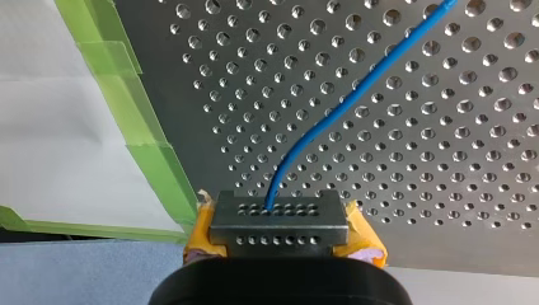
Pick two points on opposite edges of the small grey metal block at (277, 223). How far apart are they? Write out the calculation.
Actual span ≈ 3.8 cm
Edges: (211, 223), (346, 223)
Span in the image = 346 − 211 = 135 px
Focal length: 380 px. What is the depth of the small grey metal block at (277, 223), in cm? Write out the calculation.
Distance from the camera = focal length × actual span / span in the image = 380 × 3.8 / 135 = 10.7 cm
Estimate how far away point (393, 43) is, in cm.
22.1
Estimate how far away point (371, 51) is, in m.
0.227
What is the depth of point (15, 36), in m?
0.288
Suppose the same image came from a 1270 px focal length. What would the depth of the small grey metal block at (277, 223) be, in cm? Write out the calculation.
Distance from the camera = focal length × actual span / span in the image = 1270 × 3.8 / 135 = 35.7 cm
